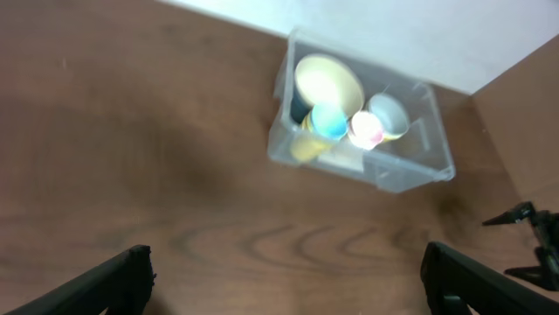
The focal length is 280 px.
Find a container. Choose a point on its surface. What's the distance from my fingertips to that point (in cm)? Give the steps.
Where the fingertips would meet: at (278, 258), depth: about 9.5 cm
Container: at (385, 164), depth: about 55.1 cm
Forward = object depth - fingertip depth = 55.1 - 9.5 = 45.6 cm
Right of the fingertips: about 20.4 cm
Down from the fingertips: about -2.0 cm
Total distance = sqrt(forward^2 + right^2 + down^2) = sqrt(45.6^2 + 20.4^2 + (-2.0)^2) = 50.0 cm
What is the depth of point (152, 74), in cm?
56.4
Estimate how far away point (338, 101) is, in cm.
66.8
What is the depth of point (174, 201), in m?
0.468
